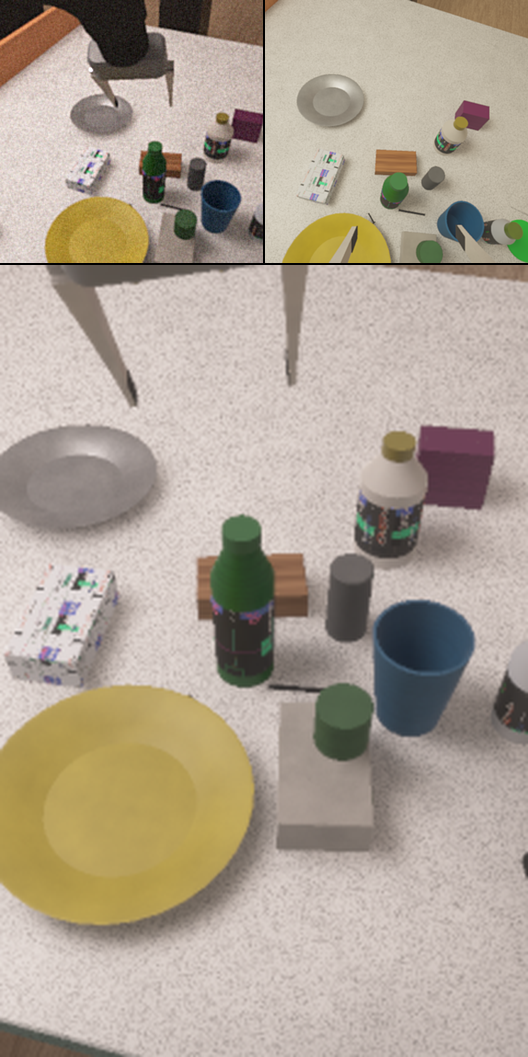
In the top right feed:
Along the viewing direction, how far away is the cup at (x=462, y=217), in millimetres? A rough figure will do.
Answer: 460
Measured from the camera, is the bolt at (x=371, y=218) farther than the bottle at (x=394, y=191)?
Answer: Yes.
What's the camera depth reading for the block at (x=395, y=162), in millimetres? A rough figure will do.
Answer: 503
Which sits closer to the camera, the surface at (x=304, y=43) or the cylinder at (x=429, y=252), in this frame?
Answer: cylinder at (x=429, y=252)
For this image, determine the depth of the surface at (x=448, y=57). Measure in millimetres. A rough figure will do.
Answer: 748
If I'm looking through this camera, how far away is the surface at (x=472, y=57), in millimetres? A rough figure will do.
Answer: 763
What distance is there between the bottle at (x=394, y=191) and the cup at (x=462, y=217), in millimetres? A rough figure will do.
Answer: 200
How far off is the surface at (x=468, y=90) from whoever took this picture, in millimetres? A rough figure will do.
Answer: 684
